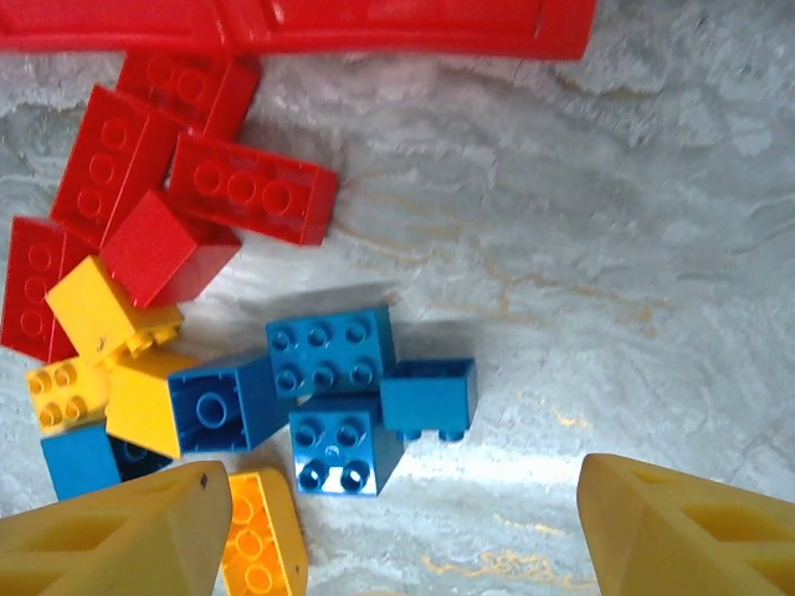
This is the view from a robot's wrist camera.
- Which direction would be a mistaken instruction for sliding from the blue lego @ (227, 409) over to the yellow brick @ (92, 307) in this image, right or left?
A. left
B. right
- B.
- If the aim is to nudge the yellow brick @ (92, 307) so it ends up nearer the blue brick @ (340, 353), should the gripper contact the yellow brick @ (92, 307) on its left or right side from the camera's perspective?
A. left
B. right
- A.
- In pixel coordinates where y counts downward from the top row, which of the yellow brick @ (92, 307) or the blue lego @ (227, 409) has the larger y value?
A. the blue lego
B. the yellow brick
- A.
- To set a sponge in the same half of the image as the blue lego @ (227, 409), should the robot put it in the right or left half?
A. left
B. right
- A.
